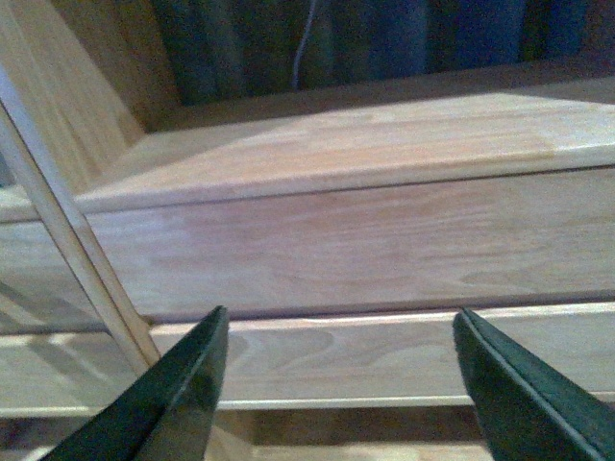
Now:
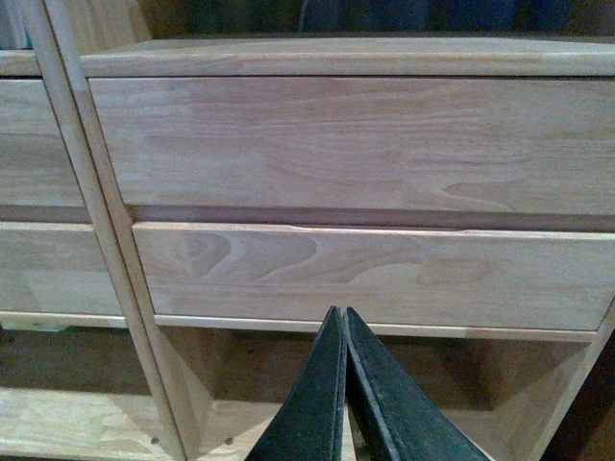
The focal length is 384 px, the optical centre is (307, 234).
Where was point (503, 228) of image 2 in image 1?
[528, 304]
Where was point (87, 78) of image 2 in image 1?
[85, 215]
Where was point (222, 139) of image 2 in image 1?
[224, 256]
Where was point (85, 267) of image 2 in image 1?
[110, 369]
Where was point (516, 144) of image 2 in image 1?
[534, 233]
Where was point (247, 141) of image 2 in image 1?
[250, 256]
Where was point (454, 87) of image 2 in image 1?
[459, 190]
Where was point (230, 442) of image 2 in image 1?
out of view
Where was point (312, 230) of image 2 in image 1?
[328, 324]
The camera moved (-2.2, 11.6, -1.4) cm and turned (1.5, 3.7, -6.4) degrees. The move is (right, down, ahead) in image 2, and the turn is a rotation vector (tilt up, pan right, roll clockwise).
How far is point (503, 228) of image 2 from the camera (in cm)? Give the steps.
In image 1: (528, 304)
Lens distortion: small
Corrected for the turn = (528, 304) rotated by (-1.5, -3.7, 6.4) degrees = (488, 334)
Disparity in y = 334 - 228 = 106 px
Pixels from centre = 334 - 234 = 100 px
Depth = (focal length * move down - pixels from centre * move ahead) / disparity = (384 * 11.6 - 100 * (-1.4)) / 106 = (4454.4 - (-140)) / 106 = 4594.4 / 106 = 43.3 cm
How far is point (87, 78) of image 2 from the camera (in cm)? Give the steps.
In image 1: (85, 215)
Lens distortion: small
Corrected for the turn = (85, 215) rotated by (-1.5, -3.7, 6.4) degrees = (54, 197)
Disparity in y = 197 - 78 = 119 px
Pixels from centre = 197 - 234 = -37 px
Depth = (focal length * move down - pixels from centre * move ahead) / disparity = (384 * 11.6 - (-37) * (-1.4)) / 119 = (4454.4 - 51.8) / 119 = 4402.6 / 119 = 37.0 cm
